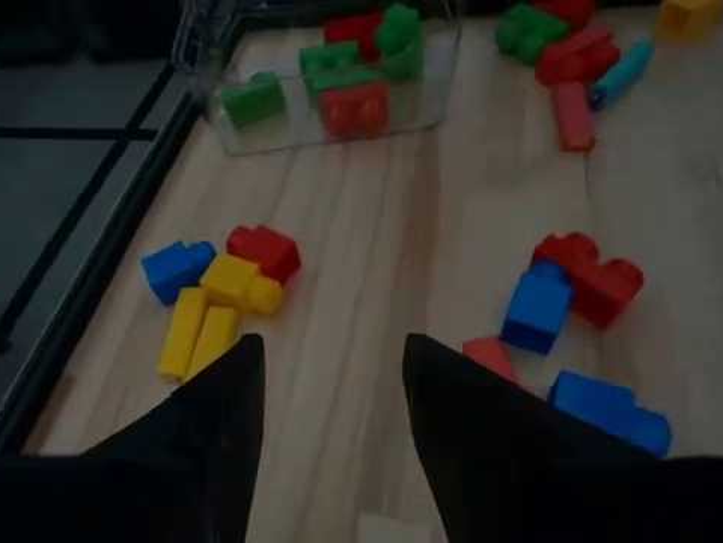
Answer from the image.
distance from camera to the green block @ [252, 100]	500 mm
the green block @ [252, 100] → the blue brick @ [543, 293] length	337 mm
approx. length of the green block @ [252, 100]	60 mm
breadth of the green block @ [252, 100]	39 mm
the blue brick @ [543, 293] actual length	58 mm
